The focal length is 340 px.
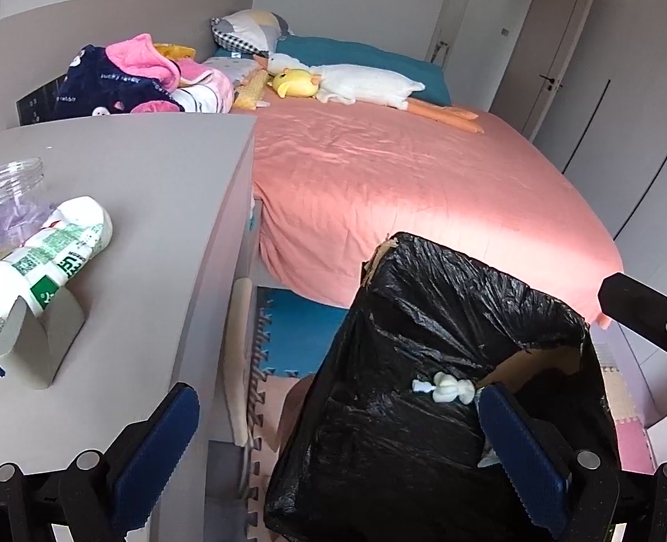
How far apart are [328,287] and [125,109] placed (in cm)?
75.0

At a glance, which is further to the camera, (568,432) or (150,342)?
(568,432)

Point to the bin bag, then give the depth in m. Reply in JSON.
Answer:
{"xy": [429, 445], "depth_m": 0.448}

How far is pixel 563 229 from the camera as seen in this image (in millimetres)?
1046

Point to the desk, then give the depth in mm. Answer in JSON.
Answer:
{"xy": [161, 210], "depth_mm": 265}

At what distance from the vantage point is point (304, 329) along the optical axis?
112.9cm

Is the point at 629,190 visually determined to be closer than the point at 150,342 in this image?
No

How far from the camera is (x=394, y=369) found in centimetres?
48.8

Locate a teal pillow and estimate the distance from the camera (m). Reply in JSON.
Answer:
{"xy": [362, 57], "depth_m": 1.611}

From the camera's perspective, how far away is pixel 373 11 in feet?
7.487

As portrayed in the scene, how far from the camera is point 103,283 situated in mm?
200

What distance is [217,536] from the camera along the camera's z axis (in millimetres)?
613

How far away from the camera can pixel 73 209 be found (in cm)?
18.9

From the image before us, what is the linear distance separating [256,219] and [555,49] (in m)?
2.748

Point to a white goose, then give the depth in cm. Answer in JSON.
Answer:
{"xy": [367, 85], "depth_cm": 145.9}

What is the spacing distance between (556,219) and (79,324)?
4.476ft

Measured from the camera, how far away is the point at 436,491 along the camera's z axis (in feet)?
1.286

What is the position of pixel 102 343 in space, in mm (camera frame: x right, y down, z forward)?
(-139, 40, 171)

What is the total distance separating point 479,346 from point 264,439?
2.091ft

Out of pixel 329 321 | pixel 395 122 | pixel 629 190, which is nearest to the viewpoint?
pixel 329 321

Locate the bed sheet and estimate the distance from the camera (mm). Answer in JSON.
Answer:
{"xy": [395, 177], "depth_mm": 1009}

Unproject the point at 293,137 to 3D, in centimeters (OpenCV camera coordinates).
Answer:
(-12.9, -43.2, 105.5)

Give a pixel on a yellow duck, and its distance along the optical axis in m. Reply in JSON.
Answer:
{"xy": [292, 82], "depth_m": 1.345}
